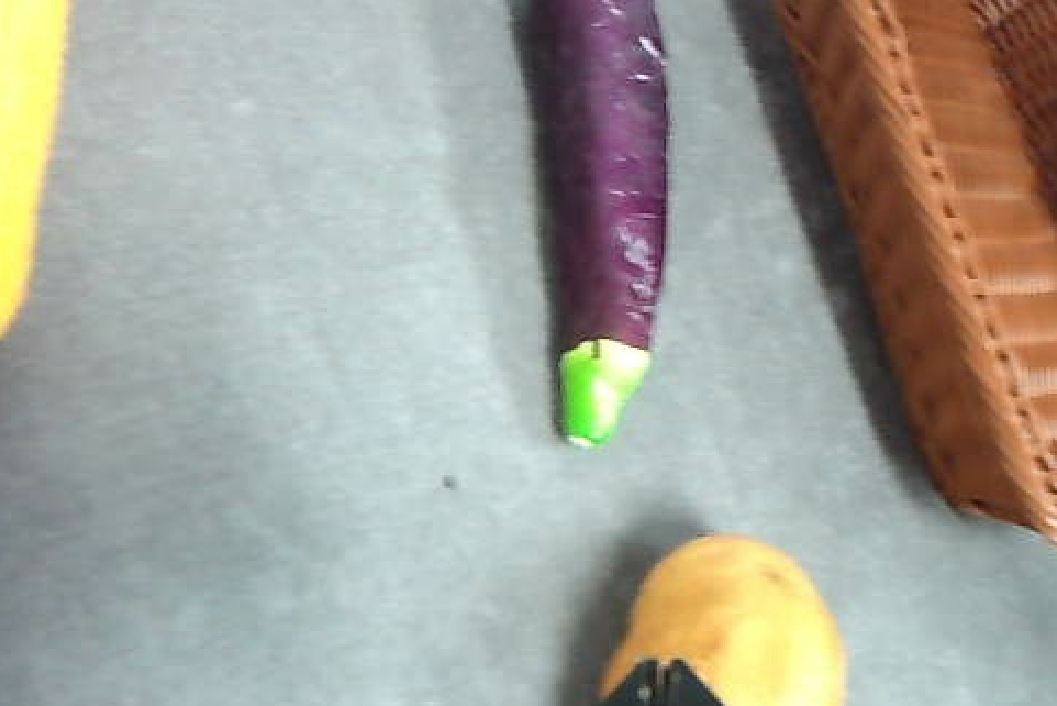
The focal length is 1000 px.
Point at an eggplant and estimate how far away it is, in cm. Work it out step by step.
Position in the image: (603, 84)
Edges: (551, 205), (667, 197)
Apparent size = √((667 - 551)² + (205 - 197)²) = 116 px
True size ≈ 3.7 cm
Distance = focal length · true size / apparent size = 1000 · 3.7 / 116 = 31.9 cm
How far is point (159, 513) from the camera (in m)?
0.236
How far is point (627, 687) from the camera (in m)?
0.120
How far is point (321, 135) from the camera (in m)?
0.288
